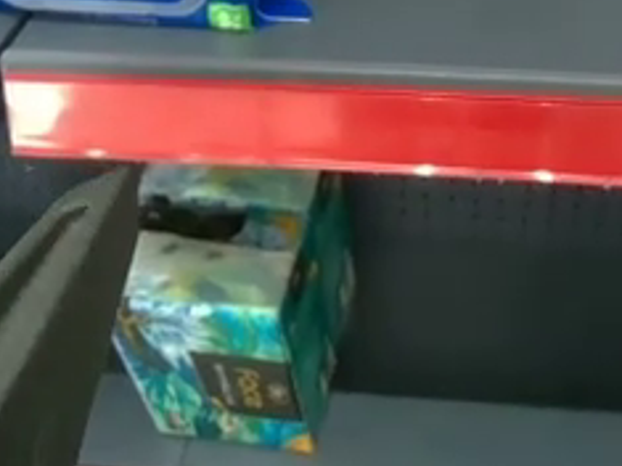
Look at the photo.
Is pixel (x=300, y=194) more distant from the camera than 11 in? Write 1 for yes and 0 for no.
1
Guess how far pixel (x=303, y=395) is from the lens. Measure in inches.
about 25.9 in
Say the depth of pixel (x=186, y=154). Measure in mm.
about 417 mm
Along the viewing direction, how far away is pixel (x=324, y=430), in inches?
about 28.5 in
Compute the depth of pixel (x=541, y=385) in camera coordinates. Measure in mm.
about 729 mm
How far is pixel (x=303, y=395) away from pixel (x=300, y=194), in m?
about 0.150 m
